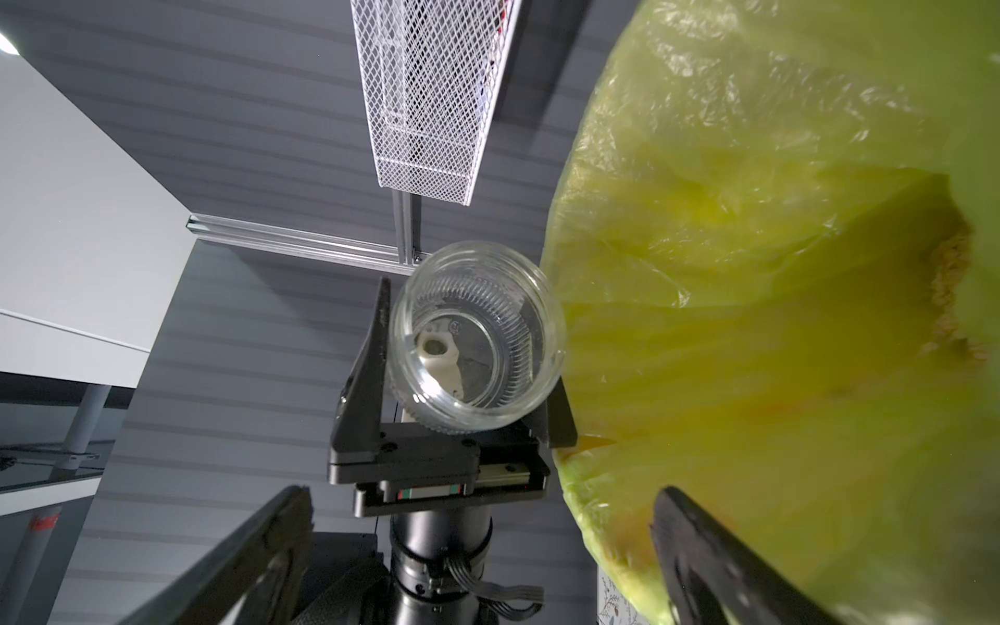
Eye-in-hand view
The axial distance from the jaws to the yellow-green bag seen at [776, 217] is 0.162 metres.
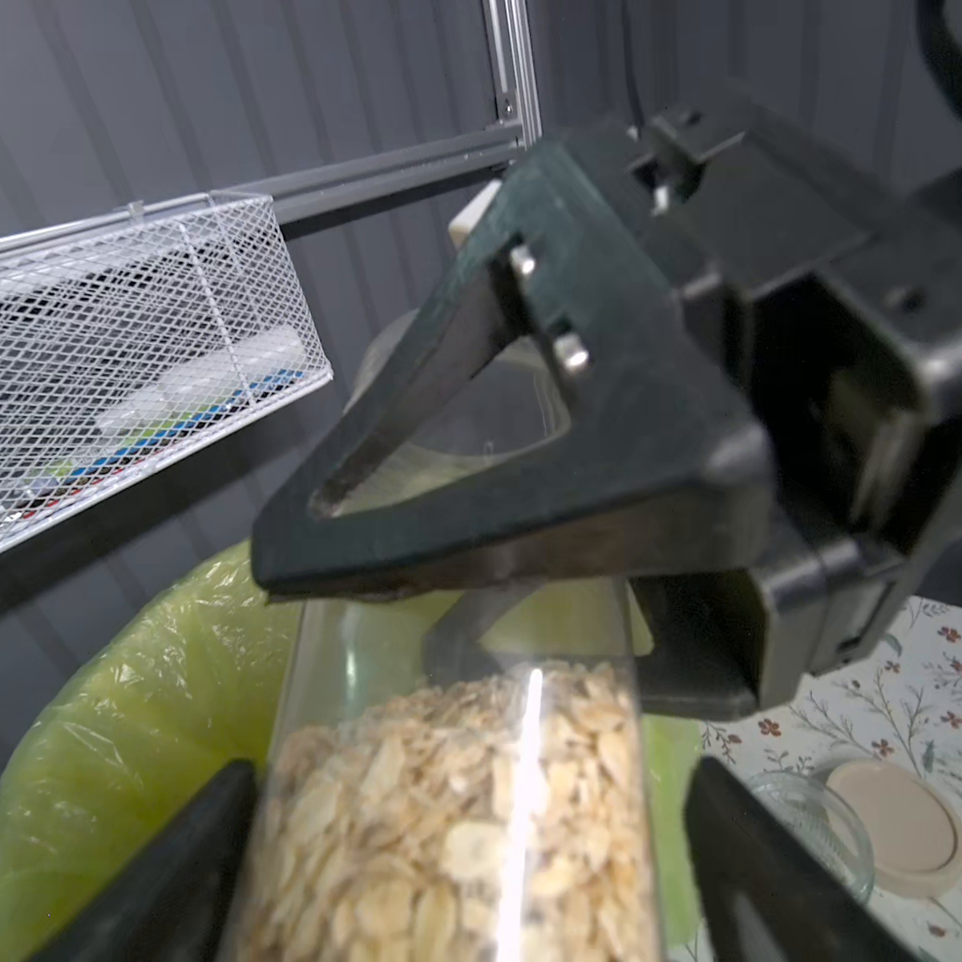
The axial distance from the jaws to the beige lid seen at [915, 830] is 0.166 metres.
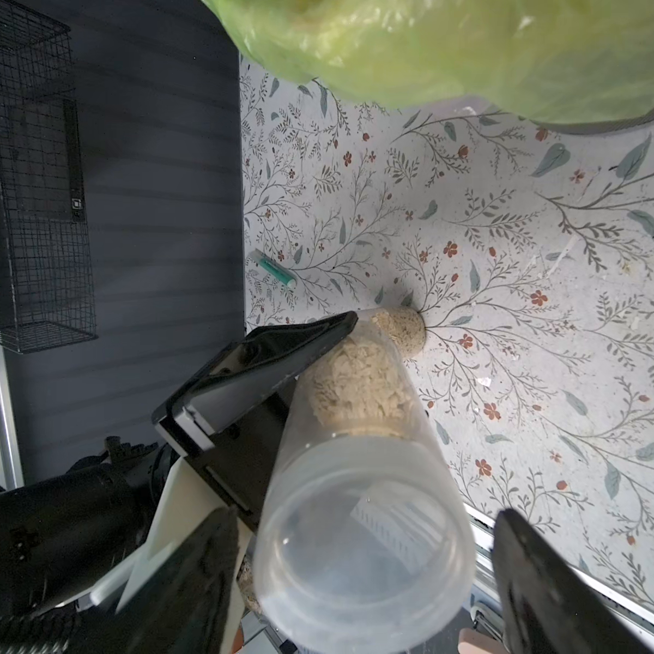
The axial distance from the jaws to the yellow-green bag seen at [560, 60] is 0.057 metres.
